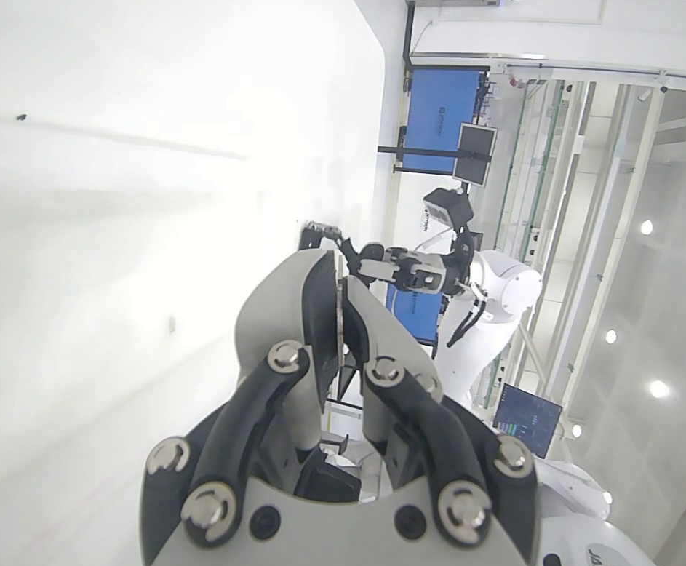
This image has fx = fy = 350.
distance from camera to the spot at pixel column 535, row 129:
4.940 m
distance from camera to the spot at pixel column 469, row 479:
0.064 m
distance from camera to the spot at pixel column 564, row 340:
5.109 m
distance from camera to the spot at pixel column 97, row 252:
0.164 m
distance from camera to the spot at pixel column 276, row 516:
0.063 m
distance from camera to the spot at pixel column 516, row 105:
4.840 m
